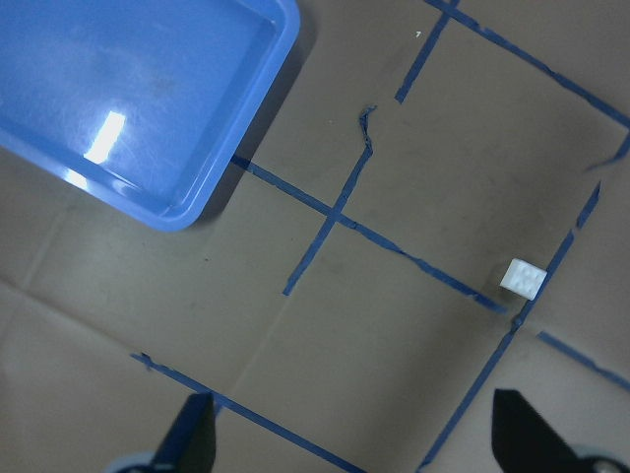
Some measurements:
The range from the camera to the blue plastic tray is 18.5 in.
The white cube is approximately 1.4 in in width.
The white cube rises 0.9 in from the work surface.
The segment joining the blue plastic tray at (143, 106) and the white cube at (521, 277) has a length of 17.0 in.
